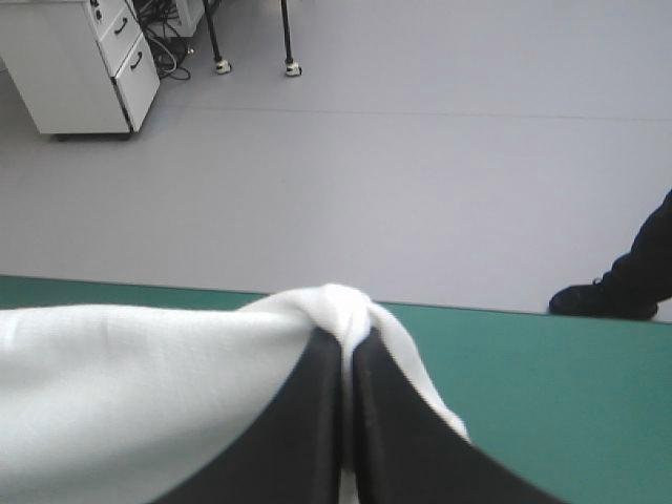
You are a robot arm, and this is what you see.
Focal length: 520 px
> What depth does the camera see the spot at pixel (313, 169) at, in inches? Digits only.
66.1
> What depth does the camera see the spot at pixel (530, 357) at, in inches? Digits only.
19.0
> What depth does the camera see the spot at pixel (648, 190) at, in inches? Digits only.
59.7
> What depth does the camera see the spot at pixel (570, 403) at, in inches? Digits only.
17.8
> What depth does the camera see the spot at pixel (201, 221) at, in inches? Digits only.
60.9
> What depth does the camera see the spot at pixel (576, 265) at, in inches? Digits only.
52.9
